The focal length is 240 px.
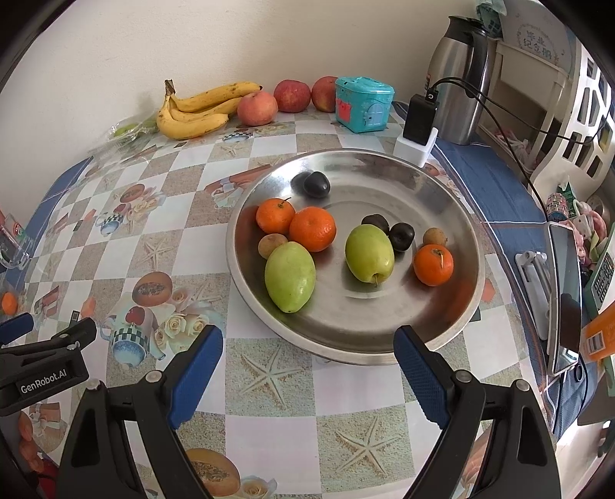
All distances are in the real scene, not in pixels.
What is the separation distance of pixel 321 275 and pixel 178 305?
0.133 metres

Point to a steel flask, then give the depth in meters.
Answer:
(451, 110), 0.307 meters

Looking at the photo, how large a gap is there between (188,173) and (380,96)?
1.020ft

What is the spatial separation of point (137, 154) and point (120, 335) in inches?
15.46

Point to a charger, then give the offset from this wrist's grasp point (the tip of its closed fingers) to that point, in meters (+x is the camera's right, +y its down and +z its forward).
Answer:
[421,123], offset (0.153, -0.225, 0.117)

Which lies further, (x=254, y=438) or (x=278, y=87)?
(x=278, y=87)

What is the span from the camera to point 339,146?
314mm

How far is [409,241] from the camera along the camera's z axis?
0.198 metres

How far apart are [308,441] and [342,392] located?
45mm

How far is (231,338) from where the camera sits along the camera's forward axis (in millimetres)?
174

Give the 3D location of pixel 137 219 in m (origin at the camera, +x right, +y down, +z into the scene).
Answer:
(-0.227, -0.060, 0.253)

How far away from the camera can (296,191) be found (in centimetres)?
25.1

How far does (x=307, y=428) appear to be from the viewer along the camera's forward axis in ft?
0.447

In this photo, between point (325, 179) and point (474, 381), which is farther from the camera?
point (325, 179)

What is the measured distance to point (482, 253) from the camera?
171 mm

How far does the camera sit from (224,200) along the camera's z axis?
25.7cm

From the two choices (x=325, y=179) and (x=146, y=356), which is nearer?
(x=146, y=356)

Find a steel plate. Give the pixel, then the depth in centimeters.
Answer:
[423, 192], 23.5 centimeters

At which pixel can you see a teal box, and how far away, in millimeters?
[363,104], 290 millimeters

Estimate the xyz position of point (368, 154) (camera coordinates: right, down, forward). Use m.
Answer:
(0.073, -0.129, 0.250)

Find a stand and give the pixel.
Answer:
(533, 294)

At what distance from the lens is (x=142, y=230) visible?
0.242 m
